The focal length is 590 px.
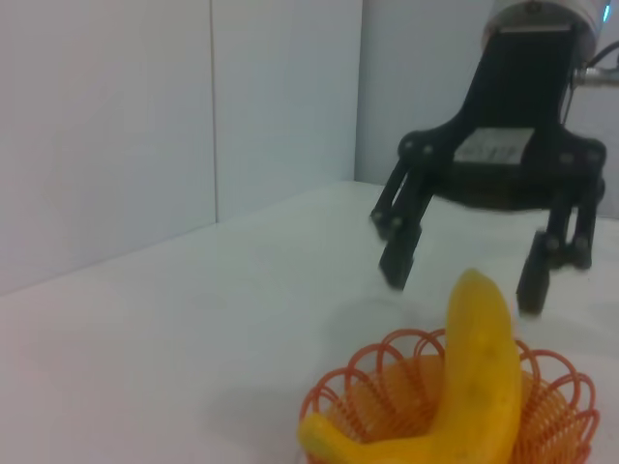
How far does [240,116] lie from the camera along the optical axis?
801 mm

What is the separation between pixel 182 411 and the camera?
1.282ft

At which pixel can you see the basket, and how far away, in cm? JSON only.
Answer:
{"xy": [556, 425], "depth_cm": 32.5}

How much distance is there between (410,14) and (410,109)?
6.11 inches

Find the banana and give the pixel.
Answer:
(479, 388)

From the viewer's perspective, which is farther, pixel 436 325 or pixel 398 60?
pixel 398 60

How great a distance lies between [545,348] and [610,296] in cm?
15.1

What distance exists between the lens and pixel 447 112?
3.289 ft

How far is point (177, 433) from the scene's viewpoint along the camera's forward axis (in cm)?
36.8

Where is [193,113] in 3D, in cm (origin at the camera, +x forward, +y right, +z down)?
(72.4, -13.4, -14.9)

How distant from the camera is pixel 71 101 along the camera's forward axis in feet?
1.89

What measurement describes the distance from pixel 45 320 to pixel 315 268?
0.892ft

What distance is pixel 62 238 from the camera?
600 mm

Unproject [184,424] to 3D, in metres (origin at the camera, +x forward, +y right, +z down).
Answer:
(0.377, -0.075, 0.121)

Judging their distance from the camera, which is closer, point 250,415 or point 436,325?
point 250,415

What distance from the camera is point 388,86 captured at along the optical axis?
1.05 metres

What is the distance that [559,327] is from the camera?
51.5 cm

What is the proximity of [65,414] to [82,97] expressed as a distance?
12.95 inches

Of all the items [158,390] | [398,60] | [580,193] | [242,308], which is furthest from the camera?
[398,60]
